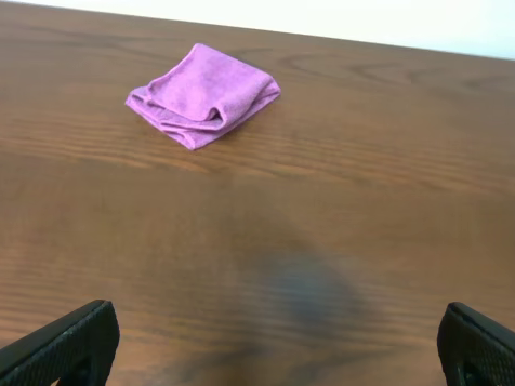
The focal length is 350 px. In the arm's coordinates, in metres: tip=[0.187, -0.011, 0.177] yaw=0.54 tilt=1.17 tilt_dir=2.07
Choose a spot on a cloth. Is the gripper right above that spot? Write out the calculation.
Cloth: pixel (197, 102)
Going straight down, the gripper lands: below the image
Offset right in the image ≈ -0.075 m
Offset up in the image ≈ 0.309 m
Image right, in the arm's axes = (cos(yaw), sin(yaw)) = (cos(0.54), sin(0.54)) = (0.858, 0.514)
Image up, in the arm's axes = (-sin(yaw), cos(yaw)) = (-0.514, 0.858)
Move = offset right × image right + offset up × image up = -0.075 × (0.858, 0.514) + 0.309 × (-0.514, 0.858) = (-0.223, 0.227) m
Goal = tip + move = (0.187, -0.011) + (-0.223, 0.227) = (-0.036, 0.216) m
Distance to move = √((-0.223)² + 0.227²) = 0.318 m
Lined up (within 0.02 m)? 0.318 ≥ 0.02, so no
